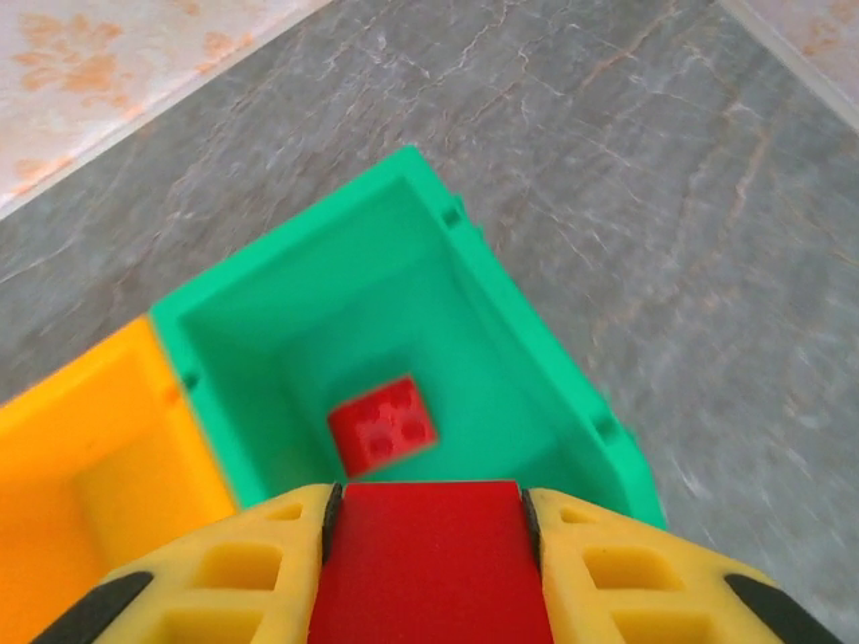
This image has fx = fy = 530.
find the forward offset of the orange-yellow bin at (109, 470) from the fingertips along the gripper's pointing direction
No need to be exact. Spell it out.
fourteen centimetres
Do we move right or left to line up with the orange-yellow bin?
left
